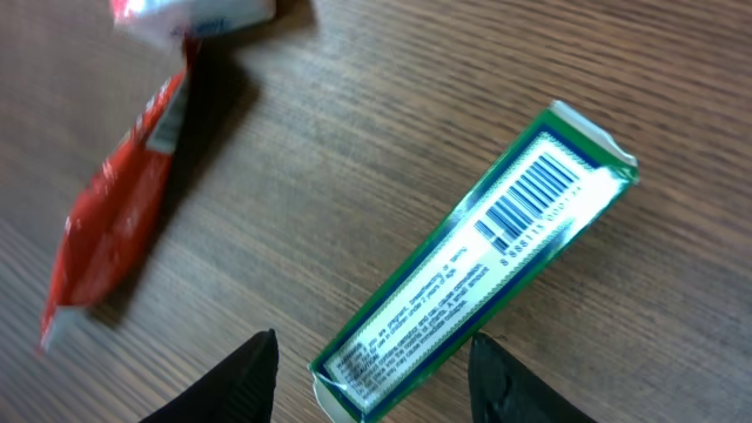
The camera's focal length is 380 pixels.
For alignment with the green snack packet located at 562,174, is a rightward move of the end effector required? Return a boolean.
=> True
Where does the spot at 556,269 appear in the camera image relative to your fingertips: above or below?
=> Above.
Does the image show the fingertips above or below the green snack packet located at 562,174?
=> Below.
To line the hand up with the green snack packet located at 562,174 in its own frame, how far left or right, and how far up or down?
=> 4.1 cm to the right; 4.4 cm up.
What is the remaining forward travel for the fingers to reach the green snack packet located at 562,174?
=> About 0.6 cm.
